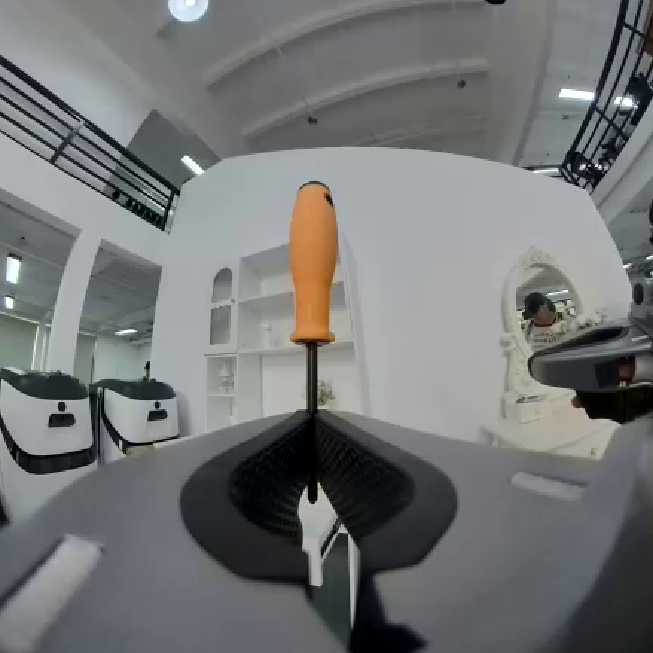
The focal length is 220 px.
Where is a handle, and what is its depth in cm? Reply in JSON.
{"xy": [313, 216], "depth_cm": 11.8}
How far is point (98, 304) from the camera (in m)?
3.44
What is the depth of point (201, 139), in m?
3.05
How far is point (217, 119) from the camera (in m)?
3.37
